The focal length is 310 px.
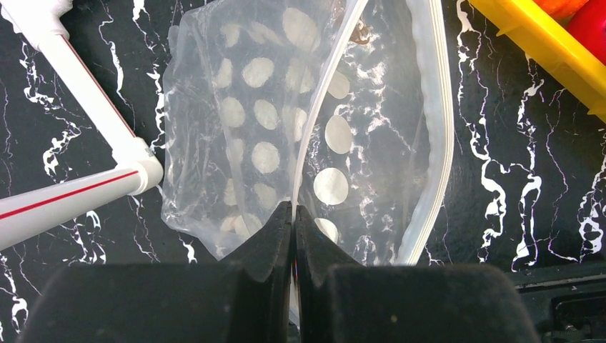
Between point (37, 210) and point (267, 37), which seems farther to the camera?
point (267, 37)

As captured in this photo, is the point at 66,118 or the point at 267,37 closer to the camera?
the point at 267,37

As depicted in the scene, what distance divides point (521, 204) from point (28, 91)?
0.542 metres

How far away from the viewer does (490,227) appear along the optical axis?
1.118ft

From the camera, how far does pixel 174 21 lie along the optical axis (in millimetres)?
307

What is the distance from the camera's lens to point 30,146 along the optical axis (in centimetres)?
33.1

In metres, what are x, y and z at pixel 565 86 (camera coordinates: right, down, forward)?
(0.269, -0.088, 0.306)

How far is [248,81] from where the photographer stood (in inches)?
12.26

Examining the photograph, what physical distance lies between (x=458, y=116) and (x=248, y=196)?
23.7 cm

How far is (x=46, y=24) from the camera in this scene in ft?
0.935

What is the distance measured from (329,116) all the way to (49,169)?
31.1cm

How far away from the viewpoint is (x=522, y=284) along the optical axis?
351mm

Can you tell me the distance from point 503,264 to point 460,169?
0.124 m

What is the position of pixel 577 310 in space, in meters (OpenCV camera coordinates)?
(0.322, 0.157, 0.352)

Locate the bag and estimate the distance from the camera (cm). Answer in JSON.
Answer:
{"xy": [250, 143], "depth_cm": 32.1}

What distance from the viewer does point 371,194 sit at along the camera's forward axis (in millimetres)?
334

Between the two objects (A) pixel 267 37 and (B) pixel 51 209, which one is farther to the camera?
(A) pixel 267 37

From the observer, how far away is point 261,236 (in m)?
0.100
